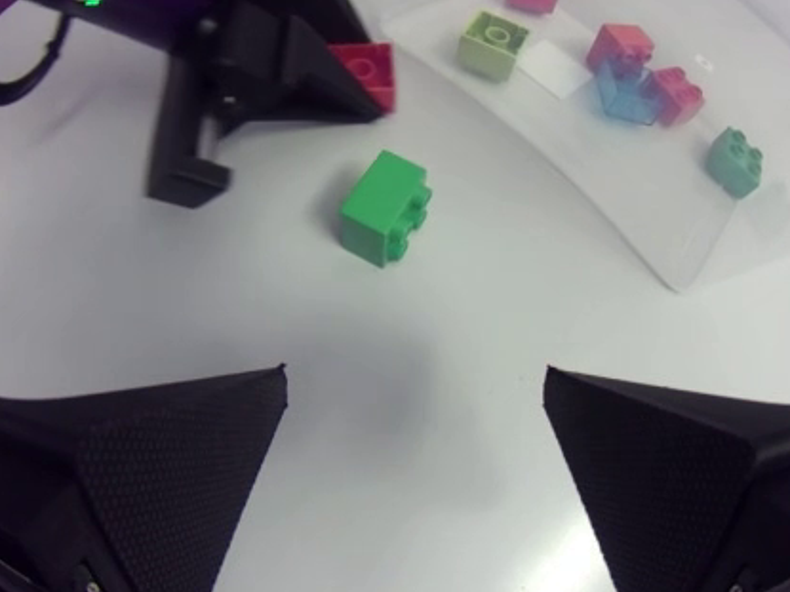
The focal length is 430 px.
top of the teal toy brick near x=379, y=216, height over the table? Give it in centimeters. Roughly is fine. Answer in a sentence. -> Its top is 3 cm up.
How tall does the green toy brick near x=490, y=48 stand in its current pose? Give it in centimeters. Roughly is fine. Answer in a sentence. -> It's 3 cm tall.
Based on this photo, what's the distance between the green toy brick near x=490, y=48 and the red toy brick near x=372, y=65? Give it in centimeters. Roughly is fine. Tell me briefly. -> Roughly 6 cm in a straight line.
